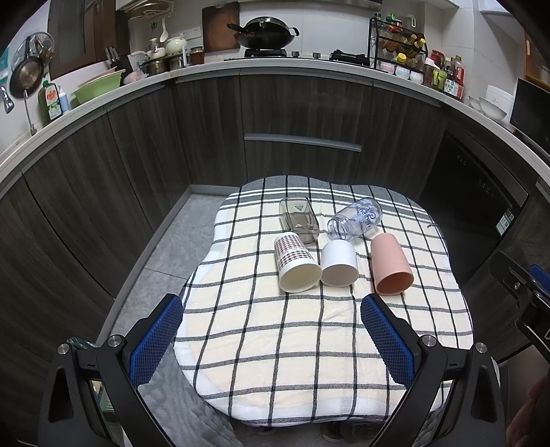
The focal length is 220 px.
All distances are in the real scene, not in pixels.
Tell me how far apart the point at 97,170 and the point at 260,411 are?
2.791 feet

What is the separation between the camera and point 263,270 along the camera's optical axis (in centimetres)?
39.8

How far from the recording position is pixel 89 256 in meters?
0.569

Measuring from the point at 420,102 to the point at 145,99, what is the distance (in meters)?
1.252

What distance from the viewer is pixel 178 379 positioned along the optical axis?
573 mm

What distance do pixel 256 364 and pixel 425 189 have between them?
3.852ft

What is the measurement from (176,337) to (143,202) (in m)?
0.803

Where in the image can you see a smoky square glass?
(297, 220)

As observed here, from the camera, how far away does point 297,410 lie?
0.708 ft

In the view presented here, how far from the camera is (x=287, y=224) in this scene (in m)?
0.431

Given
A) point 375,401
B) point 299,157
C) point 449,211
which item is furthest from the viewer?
point 299,157

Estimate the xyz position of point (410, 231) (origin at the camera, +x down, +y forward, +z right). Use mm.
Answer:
(17, 474, 346)

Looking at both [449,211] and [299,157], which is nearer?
[449,211]

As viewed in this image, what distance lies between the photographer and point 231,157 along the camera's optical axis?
114.3 centimetres

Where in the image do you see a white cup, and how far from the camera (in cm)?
(339, 263), 33.4 cm

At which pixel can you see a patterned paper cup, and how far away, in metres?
[296,264], 0.327 metres

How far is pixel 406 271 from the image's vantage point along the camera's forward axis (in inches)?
12.14

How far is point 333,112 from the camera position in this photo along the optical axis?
2.886 ft

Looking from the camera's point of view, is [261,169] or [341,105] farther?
[261,169]

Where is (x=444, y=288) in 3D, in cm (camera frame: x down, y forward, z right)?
(13.6, 35.0, 37.1)
